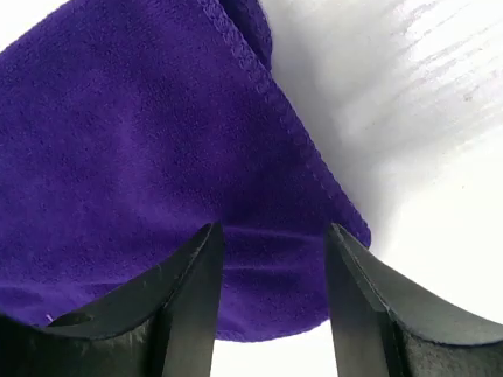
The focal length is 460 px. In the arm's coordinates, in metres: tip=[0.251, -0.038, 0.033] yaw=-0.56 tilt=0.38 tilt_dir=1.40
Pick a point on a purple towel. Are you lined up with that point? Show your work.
Purple towel: pixel (133, 124)
Spot straight below the gripper: (277, 215)
Error right in the picture ≈ -0.049 m
Error up in the picture ≈ 0.029 m
Picture right, in the arm's axes = (cos(yaw), sin(yaw)) = (cos(-0.56), sin(-0.56)) = (0.847, -0.531)
Picture up, in the arm's axes = (-sin(yaw), cos(yaw)) = (0.531, 0.847)
Move = error right · picture right + error up · picture up = -0.049 · (0.847, -0.531) + 0.029 · (0.531, 0.847) = (-0.026, 0.051) m
New position = tip + move = (0.251, -0.038) + (-0.026, 0.051) = (0.225, 0.013) m
Distance to move = √((-0.026)² + 0.051²) = 0.057 m
Lined up (within 0.02 m)? 0.057 ≥ 0.02, so no
